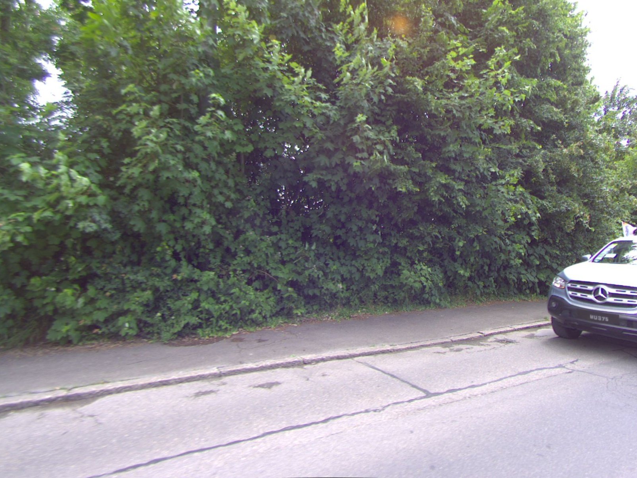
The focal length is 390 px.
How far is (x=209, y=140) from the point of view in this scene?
5715 mm

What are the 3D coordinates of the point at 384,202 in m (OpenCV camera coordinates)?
(1.35, -0.71, 7.87)

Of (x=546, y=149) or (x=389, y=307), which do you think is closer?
(x=389, y=307)

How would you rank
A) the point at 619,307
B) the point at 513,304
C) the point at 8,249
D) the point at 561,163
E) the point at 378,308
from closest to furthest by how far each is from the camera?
the point at 8,249
the point at 619,307
the point at 378,308
the point at 513,304
the point at 561,163

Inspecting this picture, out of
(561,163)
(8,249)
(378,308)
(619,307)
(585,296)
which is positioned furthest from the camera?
(561,163)

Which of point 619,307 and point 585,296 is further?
point 585,296

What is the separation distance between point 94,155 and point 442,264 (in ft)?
22.8

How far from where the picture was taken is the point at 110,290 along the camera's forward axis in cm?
548

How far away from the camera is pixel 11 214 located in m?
4.38

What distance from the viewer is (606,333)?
659 cm

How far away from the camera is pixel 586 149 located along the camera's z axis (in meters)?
10.9

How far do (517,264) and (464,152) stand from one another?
429cm

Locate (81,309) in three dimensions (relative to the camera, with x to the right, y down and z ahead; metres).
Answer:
(-3.09, 0.89, 5.26)

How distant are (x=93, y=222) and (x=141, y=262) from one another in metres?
1.19

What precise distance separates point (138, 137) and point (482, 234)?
708cm

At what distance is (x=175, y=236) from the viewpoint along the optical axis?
6.47m

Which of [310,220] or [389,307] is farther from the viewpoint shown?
[389,307]

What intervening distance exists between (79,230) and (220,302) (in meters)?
2.25

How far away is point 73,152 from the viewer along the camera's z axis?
5015 mm

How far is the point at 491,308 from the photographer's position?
8.34m

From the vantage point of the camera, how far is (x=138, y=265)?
578cm

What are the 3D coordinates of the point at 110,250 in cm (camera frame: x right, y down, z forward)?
(-296, 16, 571)

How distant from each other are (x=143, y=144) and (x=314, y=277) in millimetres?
3531
